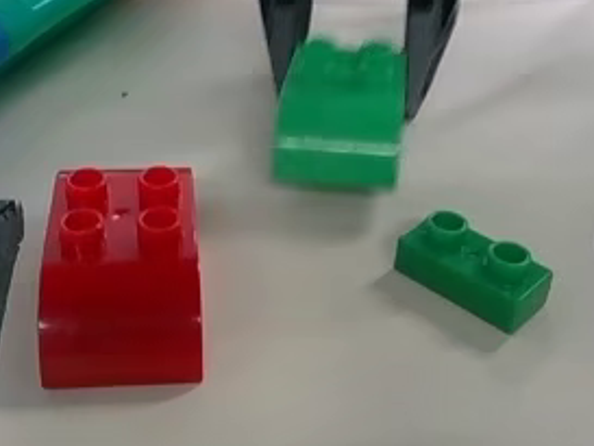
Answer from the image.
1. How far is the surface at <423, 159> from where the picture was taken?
About 0.245 metres from the camera.
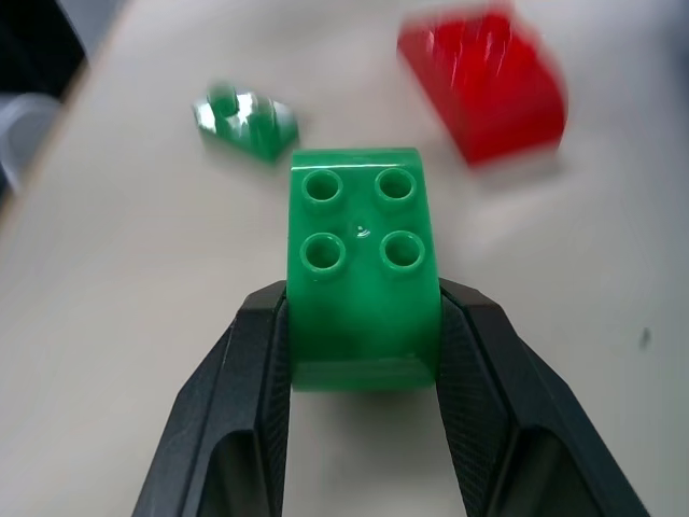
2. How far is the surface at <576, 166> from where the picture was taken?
About 0.132 metres from the camera.
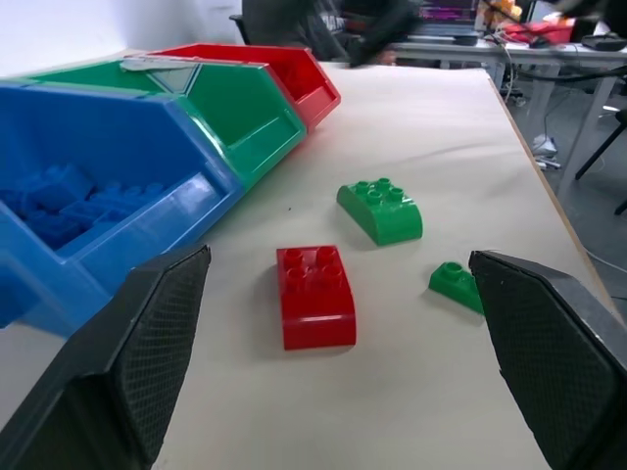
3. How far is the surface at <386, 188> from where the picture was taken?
About 0.263 metres from the camera.
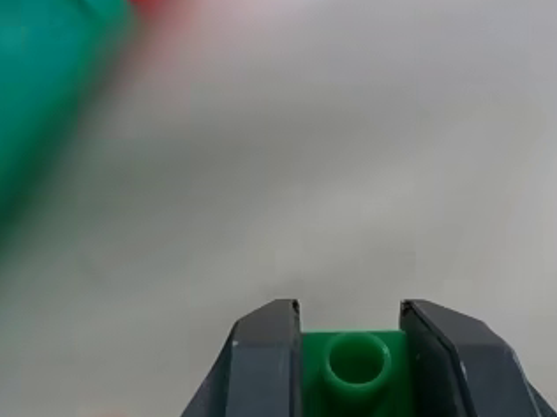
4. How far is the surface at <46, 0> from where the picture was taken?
About 0.217 metres from the camera.
